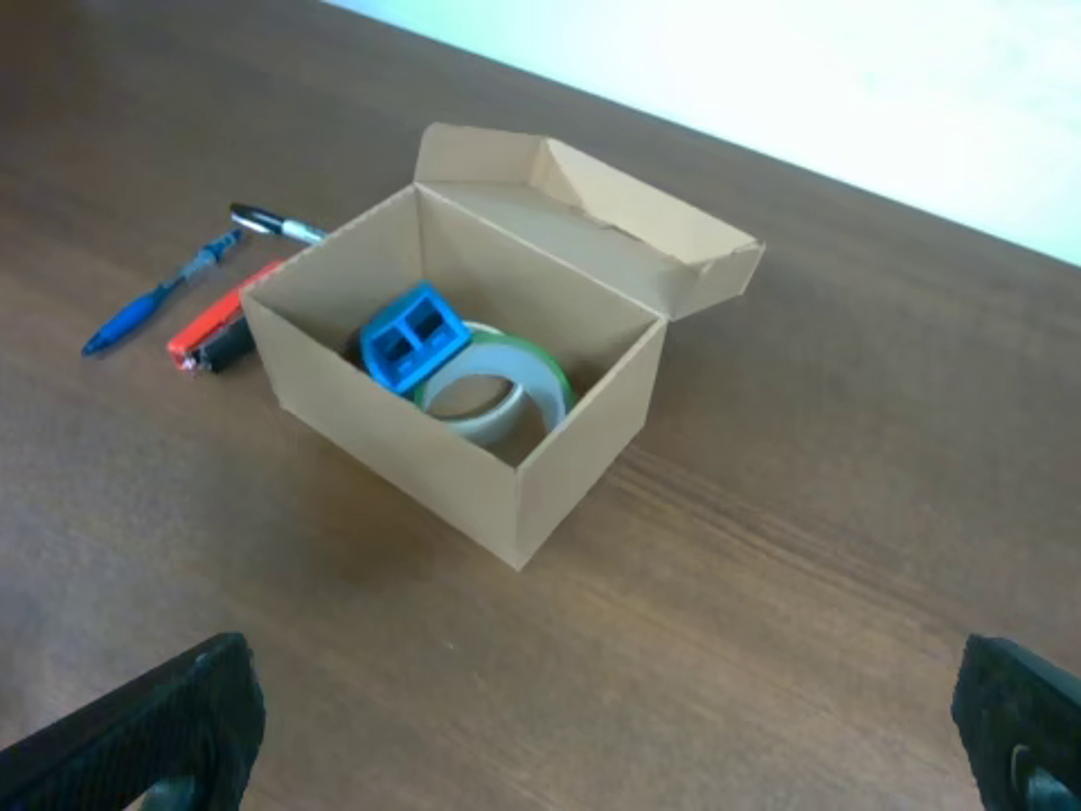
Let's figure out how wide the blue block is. approximately 5.5 centimeters
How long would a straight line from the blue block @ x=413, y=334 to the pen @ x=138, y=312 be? approximately 23.5 centimeters
